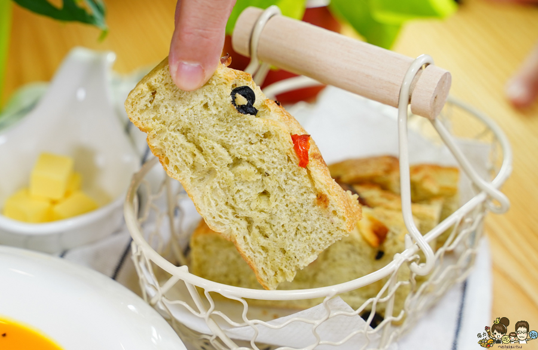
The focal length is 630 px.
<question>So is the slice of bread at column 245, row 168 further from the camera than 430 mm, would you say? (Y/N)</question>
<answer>N</answer>
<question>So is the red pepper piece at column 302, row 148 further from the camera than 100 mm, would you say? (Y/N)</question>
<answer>Y</answer>
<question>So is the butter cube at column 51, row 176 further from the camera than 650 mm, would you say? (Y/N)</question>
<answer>N</answer>
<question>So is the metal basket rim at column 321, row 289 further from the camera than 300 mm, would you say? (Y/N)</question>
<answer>N</answer>
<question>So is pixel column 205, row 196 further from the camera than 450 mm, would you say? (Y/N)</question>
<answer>N</answer>
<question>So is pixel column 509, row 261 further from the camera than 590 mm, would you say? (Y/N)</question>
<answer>N</answer>
